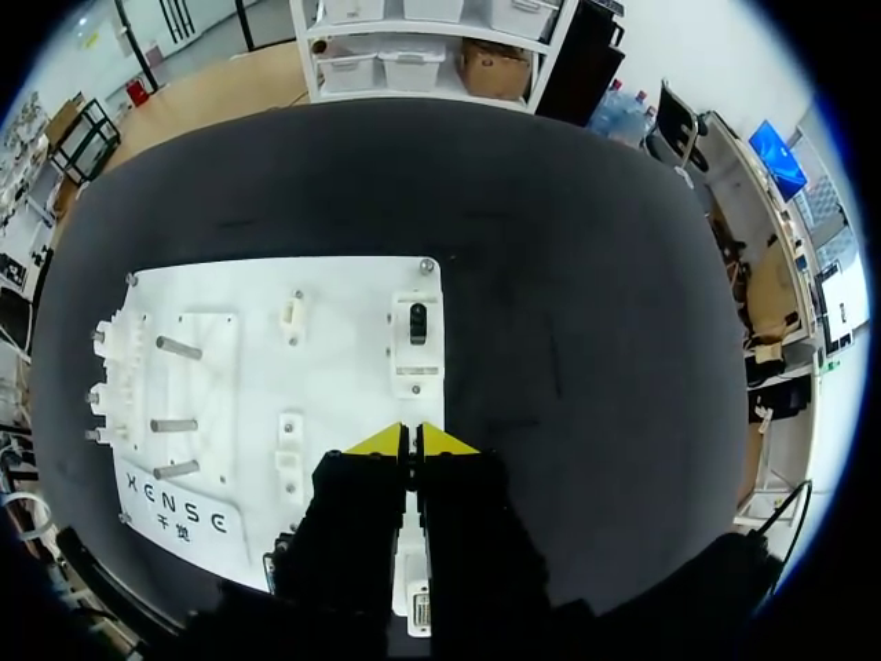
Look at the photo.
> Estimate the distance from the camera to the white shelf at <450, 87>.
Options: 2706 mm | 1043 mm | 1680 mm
1043 mm
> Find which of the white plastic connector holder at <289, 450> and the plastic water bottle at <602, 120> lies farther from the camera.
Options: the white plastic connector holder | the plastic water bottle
the plastic water bottle
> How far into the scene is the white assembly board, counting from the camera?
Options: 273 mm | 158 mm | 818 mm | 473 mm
158 mm
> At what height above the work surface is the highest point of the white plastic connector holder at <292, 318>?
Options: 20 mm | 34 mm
20 mm
